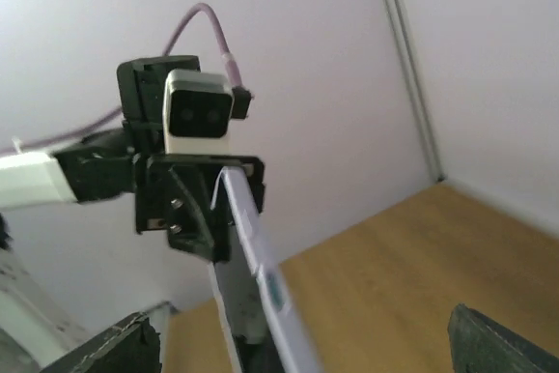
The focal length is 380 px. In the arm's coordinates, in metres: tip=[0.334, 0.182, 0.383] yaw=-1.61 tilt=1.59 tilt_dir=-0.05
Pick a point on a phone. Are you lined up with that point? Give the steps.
Phone: at (283, 359)
Where the gripper would land, going straight down: below the picture
Gap right in the picture ≈ -0.021 m
Gap up in the picture ≈ 0.030 m
Picture right, in the arm's axes = (cos(yaw), sin(yaw)) = (cos(-1.61), sin(-1.61)) = (-0.039, -0.999)
Picture up, in the arm's axes = (-sin(yaw), cos(yaw)) = (0.999, -0.039)
Move = gap right × picture right + gap up × picture up = -0.021 × (-0.039, -0.999) + 0.030 × (0.999, -0.039) = (0.031, 0.020) m
Goal = tip + move = (0.334, 0.182) + (0.031, 0.020) = (0.365, 0.202) m
Distance to move = √(0.031² + 0.020²) = 0.037 m
Lined up (within 0.02 m)? 0.037 ≥ 0.02, so no
